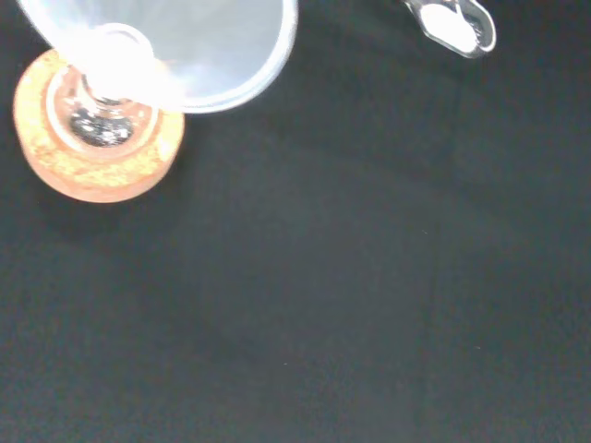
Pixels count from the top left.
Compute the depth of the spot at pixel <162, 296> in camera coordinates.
About 29.6cm.
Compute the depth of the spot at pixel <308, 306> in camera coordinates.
About 32.4cm.
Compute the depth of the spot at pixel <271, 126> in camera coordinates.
About 34.1cm.
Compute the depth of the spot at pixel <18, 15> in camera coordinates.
About 30.1cm.
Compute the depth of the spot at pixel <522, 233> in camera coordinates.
About 39.2cm.
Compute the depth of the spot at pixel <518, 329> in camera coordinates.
About 37.4cm.
